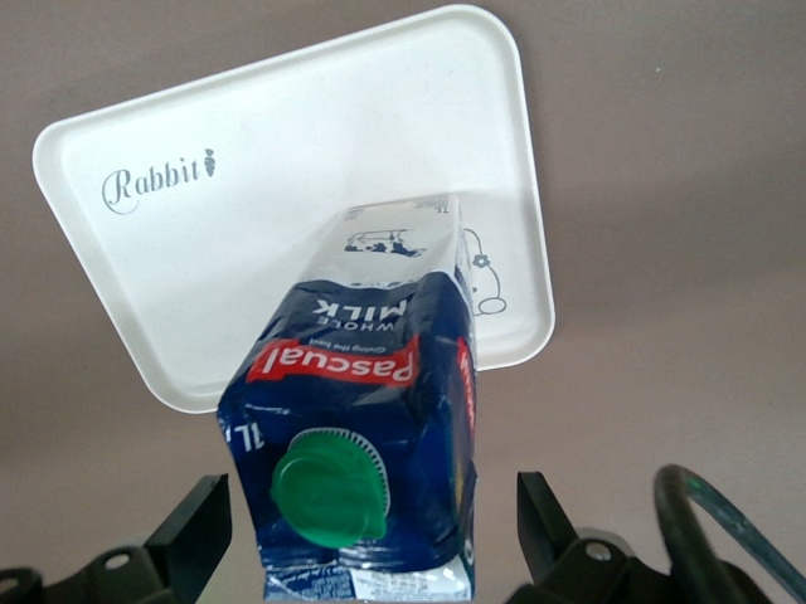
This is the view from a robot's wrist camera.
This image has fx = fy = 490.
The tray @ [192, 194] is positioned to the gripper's left.
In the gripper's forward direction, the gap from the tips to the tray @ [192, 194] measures 6.1 in.
